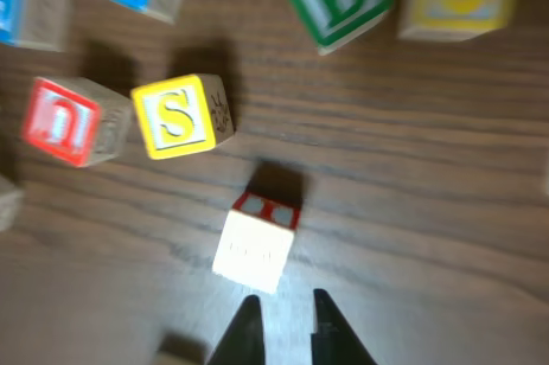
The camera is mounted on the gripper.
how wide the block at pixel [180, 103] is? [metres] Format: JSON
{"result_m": 0.037}
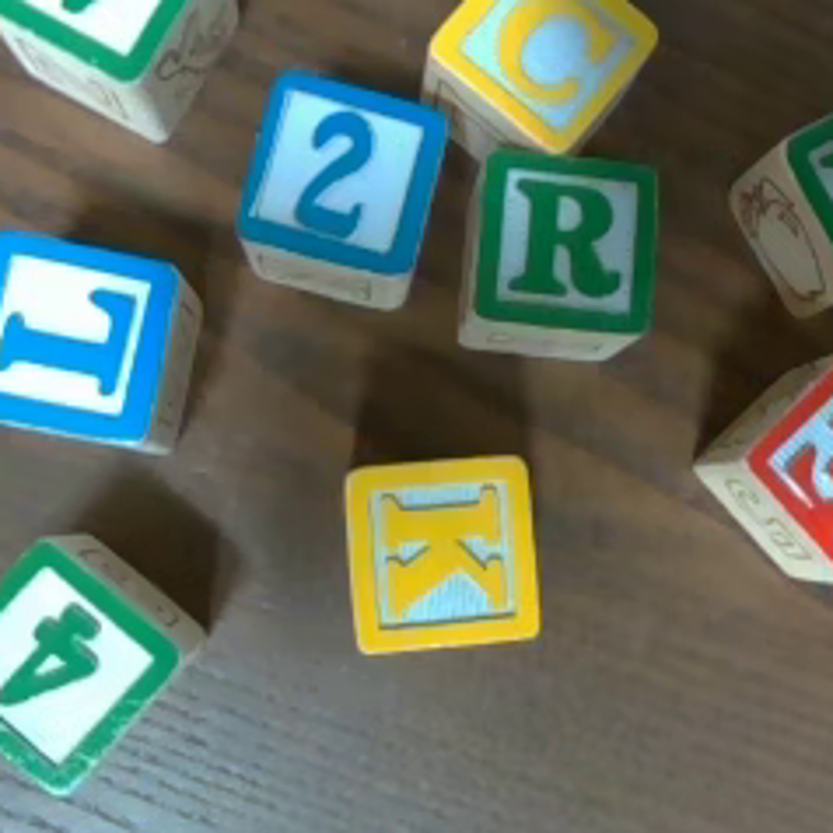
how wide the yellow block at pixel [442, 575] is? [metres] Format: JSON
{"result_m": 0.030}
